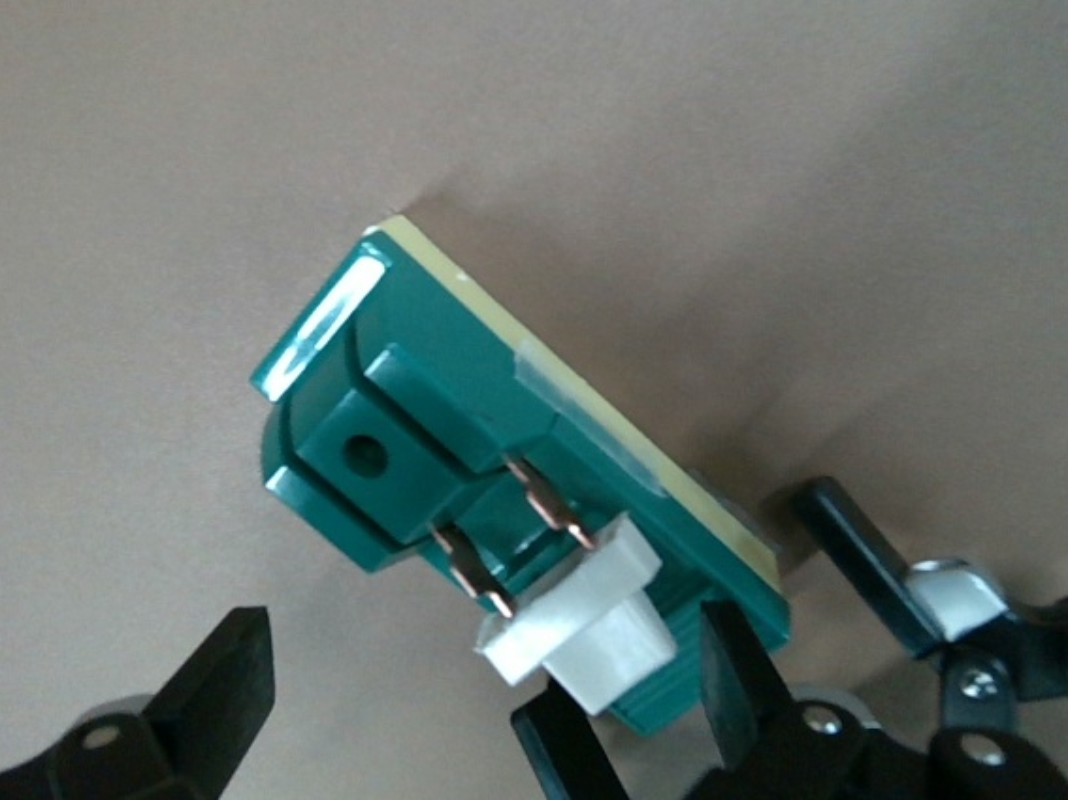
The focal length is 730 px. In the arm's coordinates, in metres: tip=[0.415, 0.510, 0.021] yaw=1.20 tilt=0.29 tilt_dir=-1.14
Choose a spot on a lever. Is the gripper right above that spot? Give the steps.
Lever: pixel (586, 637)
Spot straight below the gripper: (510, 558)
Offset right in the picture ≈ 0.024 m
Offset up in the picture ≈ 0.016 m, ignoring height (the point only appears below the landing spot because of the viewpoint)
Picture right, in the arm's axes = (cos(yaw), sin(yaw)) = (cos(1.20), sin(1.20)) = (0.362, 0.932)
Picture up, in the arm's axes = (-sin(yaw), cos(yaw)) = (-0.932, 0.362)
Move = offset right × picture right + offset up × picture up = 0.024 × (0.362, 0.932) + 0.016 × (-0.932, 0.362) = (-0.006, 0.028) m
Goal = tip + move = (0.415, 0.510) + (-0.006, 0.028) = (0.409, 0.538) m
Length of the move = √((-0.006)² + 0.028²) = 0.029 m
Lined up (within 0.02 m)? 0.029 ≥ 0.02, so no
